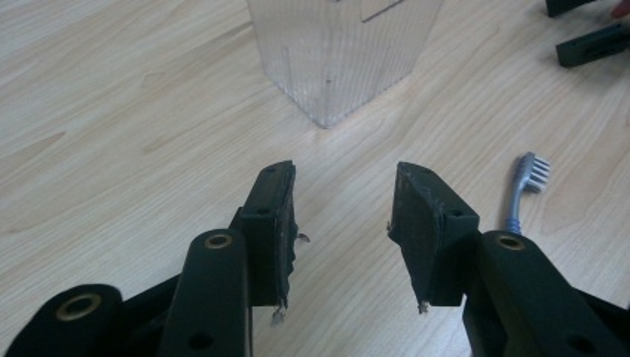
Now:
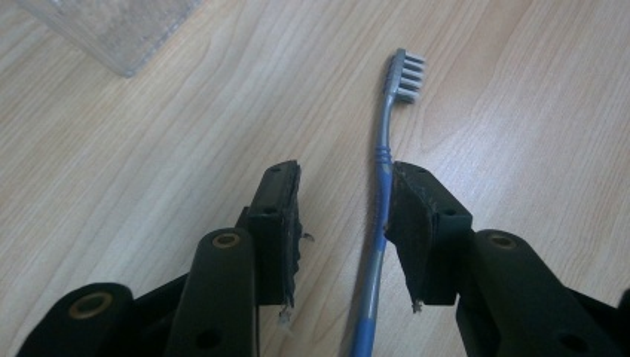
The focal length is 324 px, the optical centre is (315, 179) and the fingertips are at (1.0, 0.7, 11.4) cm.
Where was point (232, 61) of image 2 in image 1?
[399, 135]
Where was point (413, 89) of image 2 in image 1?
[540, 182]
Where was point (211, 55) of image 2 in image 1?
[384, 128]
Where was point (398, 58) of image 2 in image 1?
[529, 158]
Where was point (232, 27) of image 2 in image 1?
[401, 113]
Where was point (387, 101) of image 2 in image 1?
[518, 186]
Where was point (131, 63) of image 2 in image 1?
[327, 120]
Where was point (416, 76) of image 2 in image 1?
[543, 174]
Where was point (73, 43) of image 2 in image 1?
[291, 100]
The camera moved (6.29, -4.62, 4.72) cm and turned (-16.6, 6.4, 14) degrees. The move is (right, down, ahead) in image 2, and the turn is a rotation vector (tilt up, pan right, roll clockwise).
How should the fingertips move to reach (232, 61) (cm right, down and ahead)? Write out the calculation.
In image 1: (399, 135)
Lens distortion: small
With the camera's turn undone = (399, 135) rotated by (16.6, -6.4, -14) degrees = (341, 19)
Shift in x = 341 - 232 = 109 px
Pixels from centre = 341 - 315 = 26 px
Depth = (focal length * move right - pixels from centre * move ahead) / shift = (324 * 6.29 - 26 * 4.72) / 109 = (2037.96 - 122.72) / 109 = 1915.24 / 109 = 17.6 cm
Right of the camera = (x - centre x) * depth / focal length = (232 - 315) * 17.6 / 324 = -4.5 cm
Down from the camera = (y - centre y) * depth / focal length = (61 - 179) * 17.6 / 324 = -6.4 cm
Offset = (right, down, depth) - fingertips = (-4.5, -6.4, 17.6) - (1.0, 0.7, 11.4) = (-5.5, -7.1, 6.2) cm
Would the fingertips close on that exact spot? no
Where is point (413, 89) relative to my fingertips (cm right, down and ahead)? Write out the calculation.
In image 1: (540, 182)
Lens distortion: small
With the camera's turn undone = (540, 182) rotated by (16.6, -6.4, -14) degrees = (485, 38)
Shift in x = 485 - 413 = 72 px
Pixels from centre = 485 - 315 = 170 px
Depth = (focal length * move right - pixels from centre * move ahead) / shift = (324 * 6.29 - 170 * 4.72) / 72 = (2037.96 - 802.4) / 72 = 1235.56 / 72 = 17.2 cm
Right of the camera = (x - centre x) * depth / focal length = (413 - 315) * 17.2 / 324 = 5.2 cm
Down from the camera = (y - centre y) * depth / focal length = (89 - 179) * 17.2 / 324 = -4.8 cm
Offset = (right, down, depth) - fingertips = (5.2, -4.8, 17.2) - (1.0, 0.7, 11.4) = (4.2, -5.5, 5.8) cm
Would the fingertips close on that exact spot? no
